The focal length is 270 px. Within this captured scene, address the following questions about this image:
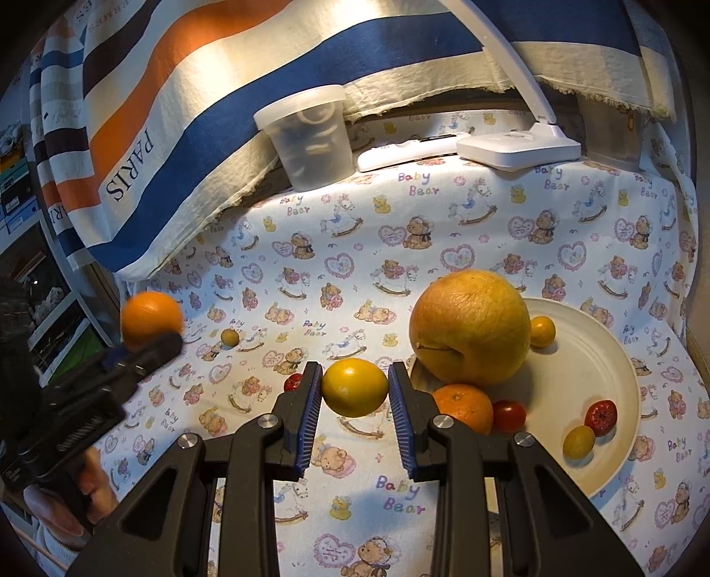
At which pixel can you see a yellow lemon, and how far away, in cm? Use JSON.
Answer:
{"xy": [355, 387], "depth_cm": 11.9}

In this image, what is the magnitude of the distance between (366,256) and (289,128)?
6.38 inches

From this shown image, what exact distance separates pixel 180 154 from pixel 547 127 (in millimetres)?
408

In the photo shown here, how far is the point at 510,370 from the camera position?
152 millimetres

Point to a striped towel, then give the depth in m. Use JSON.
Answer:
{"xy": [177, 111], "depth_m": 0.199}

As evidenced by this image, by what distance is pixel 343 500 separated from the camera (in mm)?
153

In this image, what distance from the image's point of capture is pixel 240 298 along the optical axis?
0.385m

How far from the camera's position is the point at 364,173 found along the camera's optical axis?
0.901 ft

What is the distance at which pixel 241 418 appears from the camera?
0.232m

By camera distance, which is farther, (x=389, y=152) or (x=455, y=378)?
(x=389, y=152)

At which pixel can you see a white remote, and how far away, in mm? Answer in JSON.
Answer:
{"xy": [406, 152], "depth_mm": 261}

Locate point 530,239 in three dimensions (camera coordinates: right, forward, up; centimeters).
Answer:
(17.5, 22.7, 6.1)

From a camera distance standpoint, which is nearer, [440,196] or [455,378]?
[455,378]

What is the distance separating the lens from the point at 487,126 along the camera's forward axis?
0.258m

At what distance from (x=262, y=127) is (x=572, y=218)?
1.097ft

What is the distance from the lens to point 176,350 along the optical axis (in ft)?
0.477

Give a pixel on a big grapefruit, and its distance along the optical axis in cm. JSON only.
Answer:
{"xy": [471, 326], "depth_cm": 14.7}

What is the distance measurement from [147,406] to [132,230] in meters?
0.262

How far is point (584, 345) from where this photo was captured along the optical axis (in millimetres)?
177

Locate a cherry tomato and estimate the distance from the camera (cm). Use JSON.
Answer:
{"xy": [508, 415], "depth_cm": 14.8}

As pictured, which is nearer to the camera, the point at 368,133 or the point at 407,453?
the point at 407,453

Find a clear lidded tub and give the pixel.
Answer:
(308, 136)

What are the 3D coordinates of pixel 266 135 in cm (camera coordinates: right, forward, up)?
(-10.7, 27.0, 19.6)
